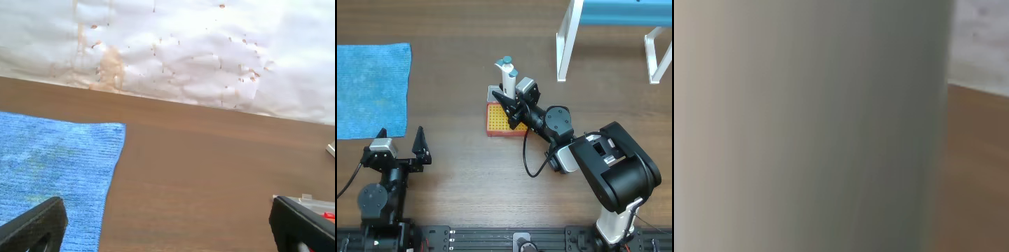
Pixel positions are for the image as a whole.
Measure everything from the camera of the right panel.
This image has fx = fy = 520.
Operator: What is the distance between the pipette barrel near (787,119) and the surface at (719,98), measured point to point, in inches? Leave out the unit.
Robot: 0.3
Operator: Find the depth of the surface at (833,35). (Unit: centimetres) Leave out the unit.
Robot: 4.8
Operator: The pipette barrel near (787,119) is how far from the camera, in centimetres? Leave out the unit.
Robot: 4.9
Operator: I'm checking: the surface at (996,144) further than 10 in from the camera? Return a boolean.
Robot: True
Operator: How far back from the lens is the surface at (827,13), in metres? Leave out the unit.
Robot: 0.047
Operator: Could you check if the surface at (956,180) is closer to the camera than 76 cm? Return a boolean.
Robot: True
